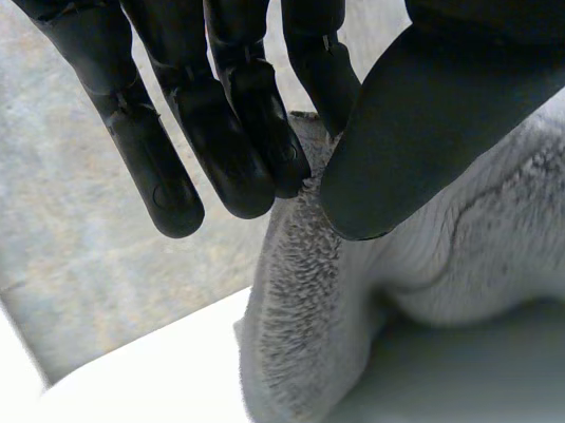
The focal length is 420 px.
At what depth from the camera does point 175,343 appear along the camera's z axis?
50.7cm

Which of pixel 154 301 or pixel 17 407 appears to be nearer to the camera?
pixel 17 407

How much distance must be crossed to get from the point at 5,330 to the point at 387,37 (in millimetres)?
654

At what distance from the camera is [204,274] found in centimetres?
59.3

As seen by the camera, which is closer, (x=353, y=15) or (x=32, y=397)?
(x=32, y=397)

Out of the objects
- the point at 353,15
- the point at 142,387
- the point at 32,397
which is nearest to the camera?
the point at 142,387

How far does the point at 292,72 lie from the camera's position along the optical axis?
1.947 ft

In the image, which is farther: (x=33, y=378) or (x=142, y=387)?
(x=33, y=378)

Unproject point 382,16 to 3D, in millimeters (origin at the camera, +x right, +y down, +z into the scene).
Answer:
(148, -288, 611)

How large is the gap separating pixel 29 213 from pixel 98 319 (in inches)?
6.58

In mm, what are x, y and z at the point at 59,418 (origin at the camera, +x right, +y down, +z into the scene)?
(-234, 218, 434)

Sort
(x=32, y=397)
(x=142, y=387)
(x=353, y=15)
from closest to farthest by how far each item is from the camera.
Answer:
(x=142, y=387) → (x=32, y=397) → (x=353, y=15)

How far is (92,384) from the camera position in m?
0.490

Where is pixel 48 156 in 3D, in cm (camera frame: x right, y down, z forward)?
(-30.5, -7.1, 55.0)

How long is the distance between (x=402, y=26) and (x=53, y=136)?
516 millimetres

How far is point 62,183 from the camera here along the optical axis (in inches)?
21.84

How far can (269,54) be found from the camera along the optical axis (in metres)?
0.587

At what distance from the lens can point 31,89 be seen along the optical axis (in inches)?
21.30

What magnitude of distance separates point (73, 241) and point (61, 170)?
0.311ft

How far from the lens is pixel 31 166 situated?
547 millimetres

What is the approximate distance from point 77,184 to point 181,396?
32.5cm

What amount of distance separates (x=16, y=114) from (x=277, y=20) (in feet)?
1.196

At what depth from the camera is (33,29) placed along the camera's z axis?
1.764 feet
